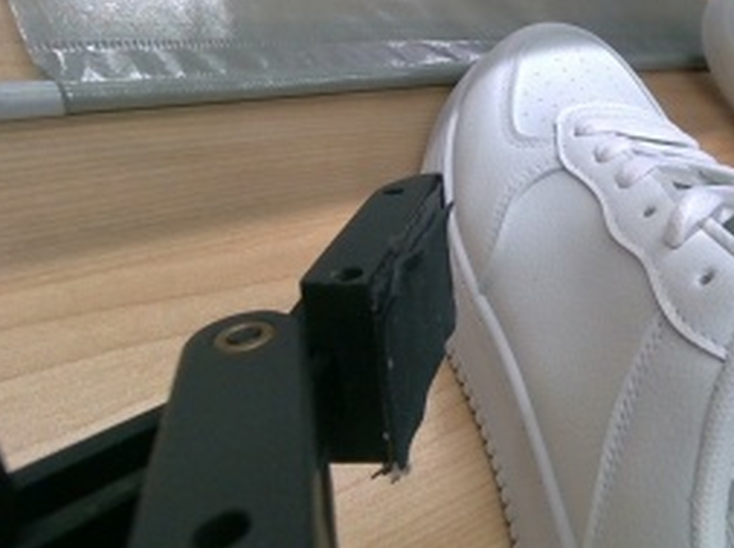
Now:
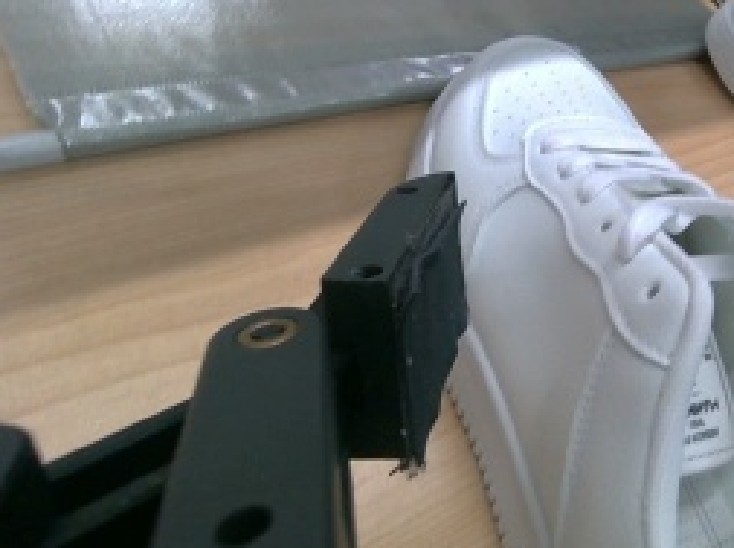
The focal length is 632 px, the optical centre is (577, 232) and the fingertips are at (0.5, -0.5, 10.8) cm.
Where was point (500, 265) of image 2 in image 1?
[528, 249]
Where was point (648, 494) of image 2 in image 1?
[698, 497]
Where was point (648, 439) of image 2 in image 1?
[700, 436]
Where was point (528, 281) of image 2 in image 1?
[560, 266]
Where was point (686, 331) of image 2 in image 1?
out of view
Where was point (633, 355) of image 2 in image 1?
[685, 345]
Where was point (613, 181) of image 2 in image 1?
[655, 167]
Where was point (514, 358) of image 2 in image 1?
[542, 347]
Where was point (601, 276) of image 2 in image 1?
[647, 262]
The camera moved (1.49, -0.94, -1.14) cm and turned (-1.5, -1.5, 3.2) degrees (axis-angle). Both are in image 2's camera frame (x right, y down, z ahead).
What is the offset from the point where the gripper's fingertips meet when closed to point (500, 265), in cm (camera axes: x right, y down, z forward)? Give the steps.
Match in image 1: (528, 249)
Lens distortion: small
Without the rotation = (528, 249) rotated by (1.5, 1.5, -3.2) degrees = (545, 235)
Disparity in x = 545 - 500 = 45 px
Pixels from centre = 545 - 577 = -32 px
Depth = (focal length * move right - pixels from centre * move ahead) / disparity = (632 * 1.49 - (-32) * (-1.14)) / 45 = (941.68 - 36.48) / 45 = 905.2 / 45 = 20.1 cm
Right of the camera = (x - centre x) * depth / focal length = (500 - 577) * 20.1 / 632 = -2.4 cm
Down from the camera = (y - centre y) * depth / focal length = (265 - 232) * 20.1 / 632 = 1.0 cm
From the fingertips = (right, down, depth) - fingertips = (-2.4, 1.0, 20.1) - (0.5, -0.5, 10.8) = (-2.9, 1.5, 9.3) cm
Would closing now pinch that exact spot? no
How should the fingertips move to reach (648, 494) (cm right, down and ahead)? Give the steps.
Match in image 1: (698, 497)
Lens distortion: small
Without the rotation = (698, 497) rotated by (1.5, 1.5, -3.2) degrees = (728, 472)
Disparity in x = 728 - 648 = 80 px
Pixels from centre = 728 - 577 = 151 px
Depth = (focal length * move right - pixels from centre * move ahead) / disparity = (632 * 1.49 - 151 * (-1.14)) / 80 = (941.68 - (-172.14)) / 80 = 1113.82 / 80 = 13.9 cm
Right of the camera = (x - centre x) * depth / focal length = (648 - 577) * 13.9 / 632 = 1.6 cm
Down from the camera = (y - centre y) * depth / focal length = (494 - 232) * 13.9 / 632 = 5.8 cm
From the fingertips = (right, down, depth) - fingertips = (1.6, 5.8, 13.9) - (0.5, -0.5, 10.8) = (1.1, 6.3, 3.1) cm
Would closing now pinch that exact spot? no
